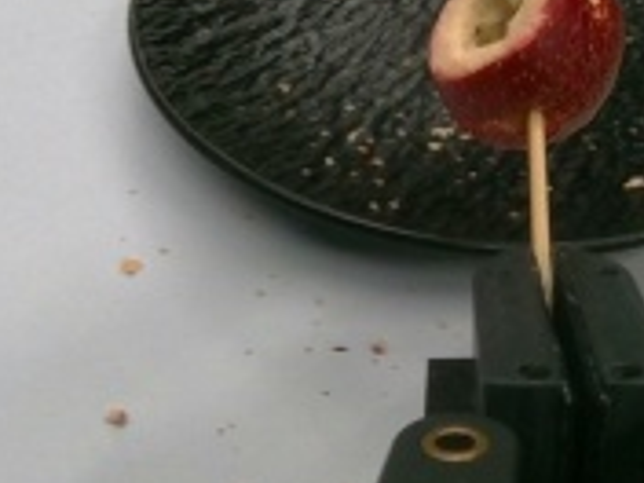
Measured from the camera, the farther of the surface at (x=634, y=9) and the surface at (x=49, y=466) is the surface at (x=634, y=9).
The surface at (x=536, y=9) lies at roughly 10.1 cm from the camera.
The surface at (x=400, y=473) has a depth from the camera of 6.6 cm.
The surface at (x=488, y=290) appears at a camera distance of 9.6 cm.
